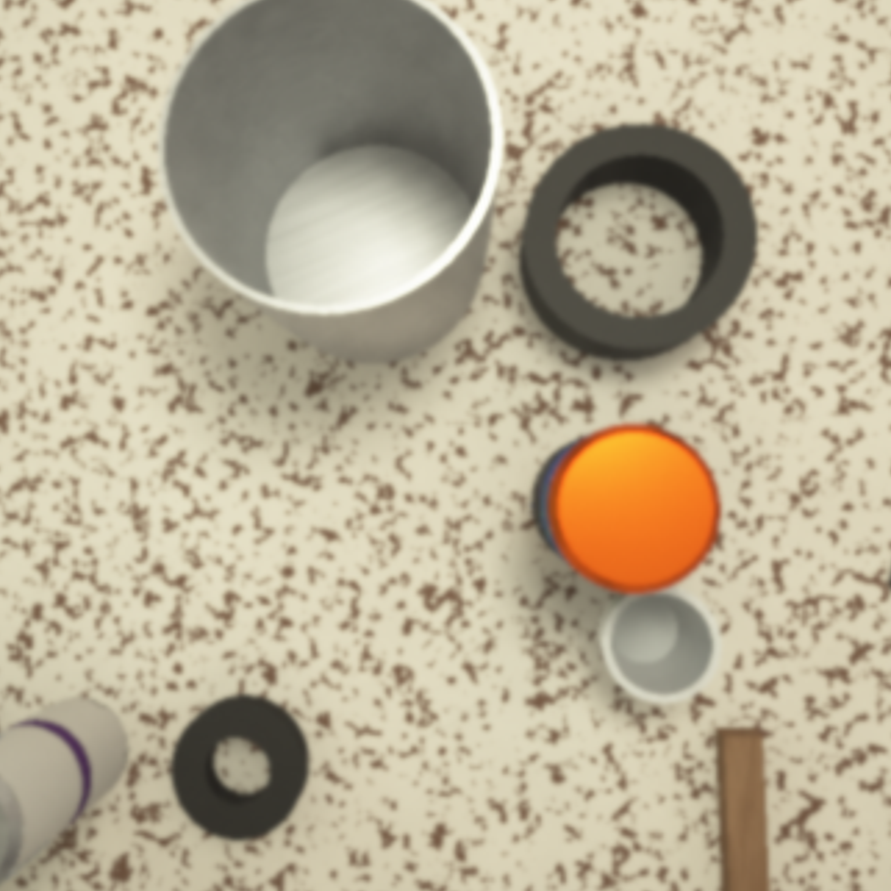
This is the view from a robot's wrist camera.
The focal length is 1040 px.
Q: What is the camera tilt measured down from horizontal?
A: 88°
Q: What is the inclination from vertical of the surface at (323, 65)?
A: 1°
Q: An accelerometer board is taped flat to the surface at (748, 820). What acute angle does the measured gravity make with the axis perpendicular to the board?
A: 0°
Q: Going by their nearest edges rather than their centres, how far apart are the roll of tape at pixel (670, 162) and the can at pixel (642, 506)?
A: 4 cm
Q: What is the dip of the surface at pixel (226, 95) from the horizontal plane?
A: 90°
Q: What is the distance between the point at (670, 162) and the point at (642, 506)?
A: 18 cm
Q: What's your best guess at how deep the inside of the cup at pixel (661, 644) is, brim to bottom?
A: 5 cm
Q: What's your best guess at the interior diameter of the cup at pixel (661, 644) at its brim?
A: 4 cm
